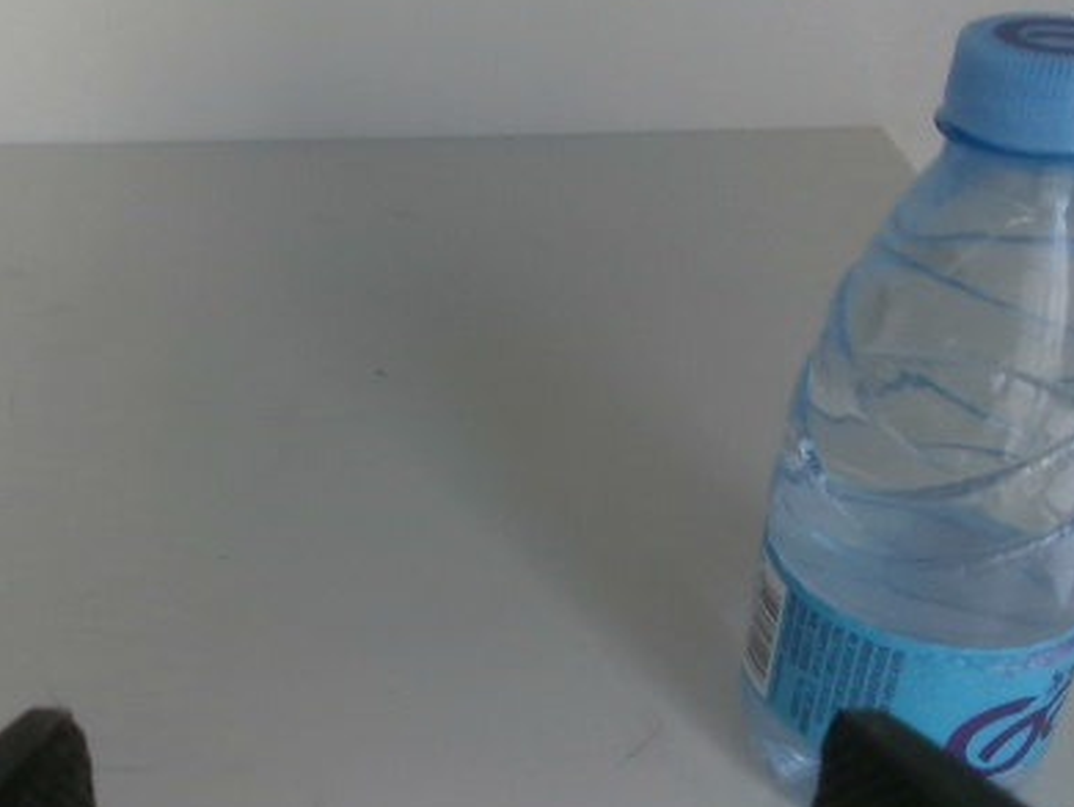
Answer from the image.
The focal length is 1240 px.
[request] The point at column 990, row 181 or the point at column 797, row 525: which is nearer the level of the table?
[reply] Of the point at column 990, row 181 and the point at column 797, row 525, the point at column 797, row 525 is lower.
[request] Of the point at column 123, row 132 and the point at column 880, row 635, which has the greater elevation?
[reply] Of the point at column 123, row 132 and the point at column 880, row 635, the point at column 880, row 635 is higher.
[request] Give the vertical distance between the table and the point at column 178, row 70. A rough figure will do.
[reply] Measured up from the table, the point at column 178, row 70 is at 0.03 m.
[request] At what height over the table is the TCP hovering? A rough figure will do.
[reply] The fingertips are 0.14 m off the table.
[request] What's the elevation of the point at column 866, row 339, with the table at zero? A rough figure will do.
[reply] Measured up from the table, the point at column 866, row 339 is at 0.12 m.
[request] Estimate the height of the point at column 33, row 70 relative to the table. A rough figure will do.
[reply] Measured up from the table, the point at column 33, row 70 is at 0.03 m.
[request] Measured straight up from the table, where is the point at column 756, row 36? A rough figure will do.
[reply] Measured up from the table, the point at column 756, row 36 is at 0.05 m.
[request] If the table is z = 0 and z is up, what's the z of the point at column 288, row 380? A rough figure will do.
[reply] The point at column 288, row 380 is 0.00 m above the table.
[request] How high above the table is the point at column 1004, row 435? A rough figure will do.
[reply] Relative to the table, the height of the point at column 1004, row 435 is 0.11 m.
